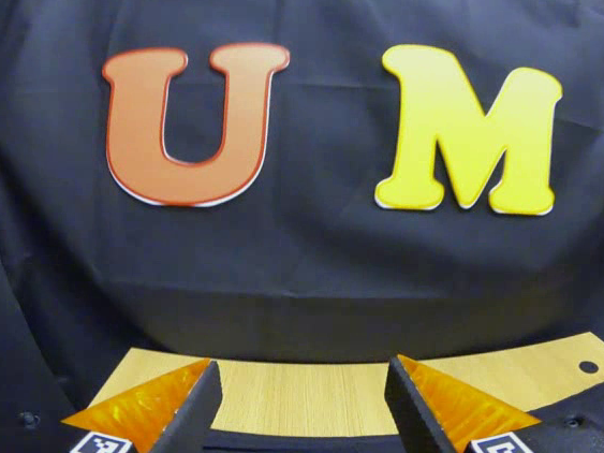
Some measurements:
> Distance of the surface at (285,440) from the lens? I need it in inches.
That's 15.3 in.
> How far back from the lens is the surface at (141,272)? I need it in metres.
Approximately 0.550 m.
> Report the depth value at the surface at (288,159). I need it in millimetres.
I'd say 517 mm.
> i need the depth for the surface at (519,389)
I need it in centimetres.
Maybe 51.3 cm.
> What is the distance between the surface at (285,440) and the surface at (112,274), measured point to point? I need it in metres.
Somewhere around 0.432 m.
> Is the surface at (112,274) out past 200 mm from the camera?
yes
